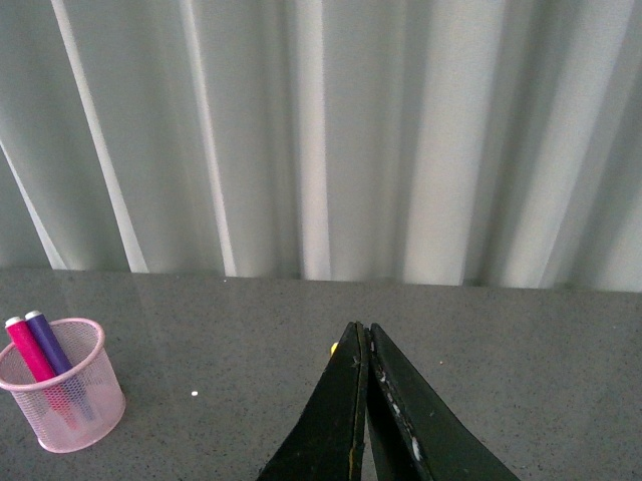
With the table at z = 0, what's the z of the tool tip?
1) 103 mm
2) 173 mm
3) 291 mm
3) 291 mm
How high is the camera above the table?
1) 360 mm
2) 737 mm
1) 360 mm
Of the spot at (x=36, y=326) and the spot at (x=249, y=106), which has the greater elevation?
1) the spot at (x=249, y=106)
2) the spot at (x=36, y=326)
1) the spot at (x=249, y=106)
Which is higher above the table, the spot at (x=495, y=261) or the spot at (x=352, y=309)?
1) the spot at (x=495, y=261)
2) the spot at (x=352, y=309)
1) the spot at (x=495, y=261)
